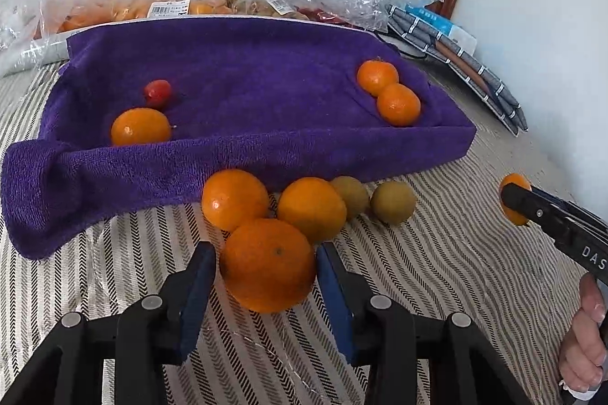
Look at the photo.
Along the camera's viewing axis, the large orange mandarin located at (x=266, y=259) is 10.3 centimetres out.
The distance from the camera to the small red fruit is 18.2 centimetres.
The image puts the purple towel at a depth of 22.1 centimetres.
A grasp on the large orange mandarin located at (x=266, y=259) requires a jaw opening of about 3.8 centimetres.
